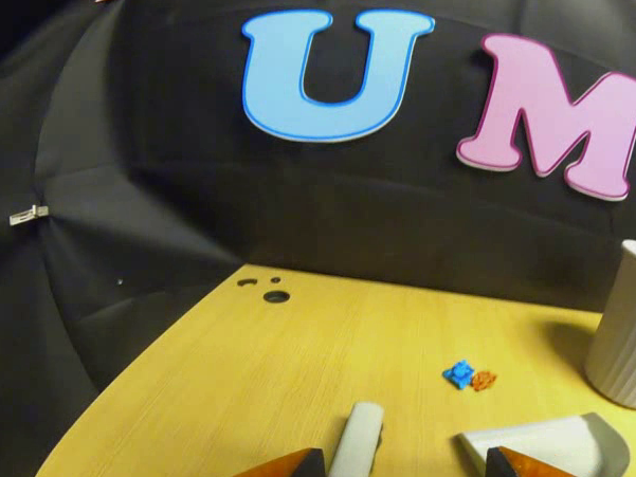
From where the picture was taken, the spot at (420,257) is about 64.2 cm away.
From the lens, the spot at (319,242) is about 68.0 cm away.
The real-world distance between the spot at (349,123) and the spot at (420,257) is approximately 32.2 cm.
The camera is separated from the spot at (349,123) by 55.5 cm.
The spot at (600,158) and the spot at (319,242) sit about 57.7 cm from each other.
Depth-wise, of the spot at (600,158) and the spot at (138,293), the nearer is the spot at (600,158).
The picture puts the spot at (192,197) at a depth of 69.1 cm.
